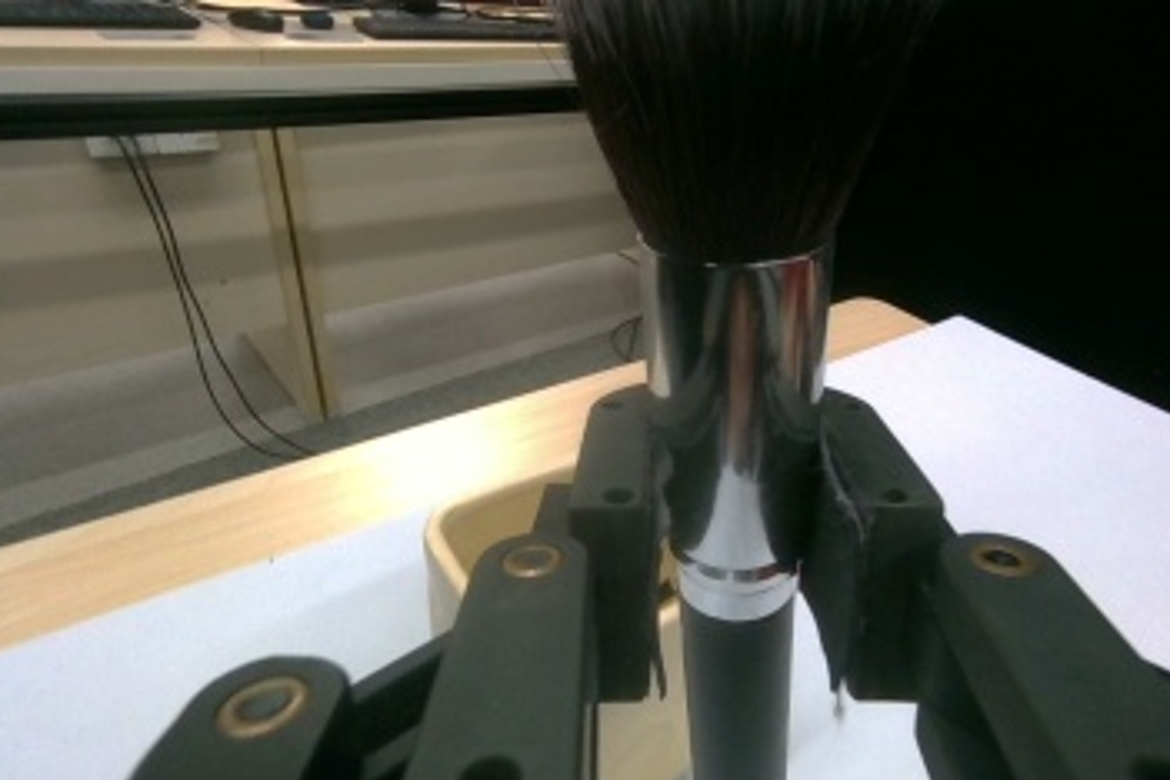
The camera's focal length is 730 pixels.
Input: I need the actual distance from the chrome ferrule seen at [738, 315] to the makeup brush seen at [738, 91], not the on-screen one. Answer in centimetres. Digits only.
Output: 2.2
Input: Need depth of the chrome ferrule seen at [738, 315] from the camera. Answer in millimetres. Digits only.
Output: 74
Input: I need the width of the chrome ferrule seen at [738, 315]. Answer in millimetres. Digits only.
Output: 18
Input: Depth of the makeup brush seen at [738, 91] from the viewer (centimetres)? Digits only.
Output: 5.9
